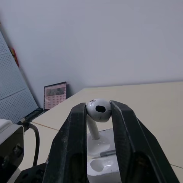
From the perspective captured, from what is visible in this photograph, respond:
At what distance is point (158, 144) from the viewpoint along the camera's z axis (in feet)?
0.213

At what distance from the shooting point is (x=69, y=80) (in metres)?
0.980

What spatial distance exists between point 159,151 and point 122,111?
2.5cm

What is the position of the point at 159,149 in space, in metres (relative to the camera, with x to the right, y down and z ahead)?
(0.029, 0.024, 0.064)

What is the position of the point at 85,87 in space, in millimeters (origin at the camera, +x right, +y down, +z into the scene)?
(-41, -22, 916)

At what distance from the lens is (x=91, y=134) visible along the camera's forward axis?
4.73 inches

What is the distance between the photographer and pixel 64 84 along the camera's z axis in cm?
102.1

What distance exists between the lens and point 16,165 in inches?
5.26

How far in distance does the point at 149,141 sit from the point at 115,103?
0.034 meters

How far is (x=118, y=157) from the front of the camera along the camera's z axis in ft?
0.254

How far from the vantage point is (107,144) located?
11.8 cm

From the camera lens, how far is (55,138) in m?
0.066

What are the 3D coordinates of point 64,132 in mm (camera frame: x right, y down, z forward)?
(-13, 19, 68)

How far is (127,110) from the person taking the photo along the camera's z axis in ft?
0.262
